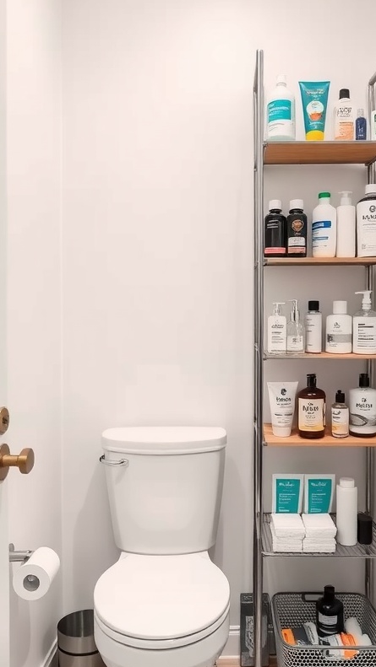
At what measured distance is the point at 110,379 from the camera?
2.02m

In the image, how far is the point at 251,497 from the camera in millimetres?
1998

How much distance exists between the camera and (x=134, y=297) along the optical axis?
6.59 feet

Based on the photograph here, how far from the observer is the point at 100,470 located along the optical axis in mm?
2025

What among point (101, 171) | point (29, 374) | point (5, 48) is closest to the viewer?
point (5, 48)

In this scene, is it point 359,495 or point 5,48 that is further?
point 359,495

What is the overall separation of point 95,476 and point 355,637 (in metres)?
1.01

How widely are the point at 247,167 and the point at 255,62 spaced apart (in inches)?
14.2

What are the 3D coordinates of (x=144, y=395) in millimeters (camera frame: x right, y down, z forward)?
(-156, 224, 2007)

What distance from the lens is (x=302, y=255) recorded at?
1.76 metres

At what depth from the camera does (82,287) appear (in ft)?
6.61

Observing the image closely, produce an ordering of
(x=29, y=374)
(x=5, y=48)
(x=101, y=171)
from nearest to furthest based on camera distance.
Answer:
(x=5, y=48) → (x=29, y=374) → (x=101, y=171)

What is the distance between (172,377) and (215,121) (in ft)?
3.00

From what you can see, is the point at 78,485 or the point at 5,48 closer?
the point at 5,48

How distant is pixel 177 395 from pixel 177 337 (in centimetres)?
21

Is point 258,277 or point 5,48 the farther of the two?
point 258,277

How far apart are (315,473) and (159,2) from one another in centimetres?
173

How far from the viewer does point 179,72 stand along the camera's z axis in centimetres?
198

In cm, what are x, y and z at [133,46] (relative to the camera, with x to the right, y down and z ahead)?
(-19, -100, 199)

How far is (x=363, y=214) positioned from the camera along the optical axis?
1722 mm

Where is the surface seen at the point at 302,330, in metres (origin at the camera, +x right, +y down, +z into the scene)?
(0.37, -0.01, 1.82)

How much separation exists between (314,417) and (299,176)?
0.84 meters

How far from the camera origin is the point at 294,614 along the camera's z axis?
6.33ft
